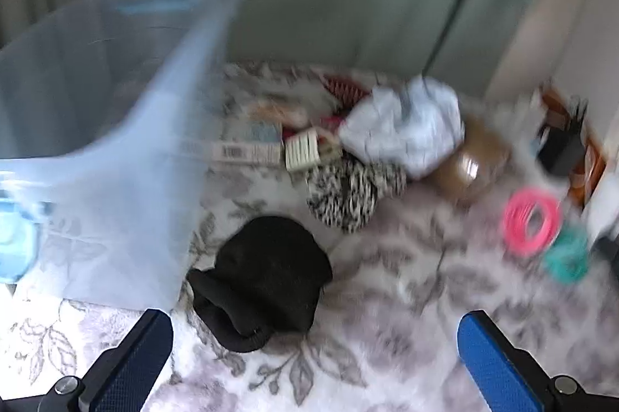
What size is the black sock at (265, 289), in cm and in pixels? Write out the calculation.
Actual size ≈ 7.7 cm
Edges: (226, 240), (301, 333)
Size in pixels = sqrt((301 - 226)^2 + (333 - 240)^2) = 119 px
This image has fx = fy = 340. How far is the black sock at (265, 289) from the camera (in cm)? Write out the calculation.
Depth = focal length * actual size / size in pixels = 340 * 7.7 / 119 = 22.0 cm
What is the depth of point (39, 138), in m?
0.276
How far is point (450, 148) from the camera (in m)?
0.276
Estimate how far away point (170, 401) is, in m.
0.178
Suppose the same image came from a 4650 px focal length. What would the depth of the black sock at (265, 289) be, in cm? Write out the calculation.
Depth = focal length * actual size / size in pixels = 4650 * 7.7 / 119 = 300.9 cm
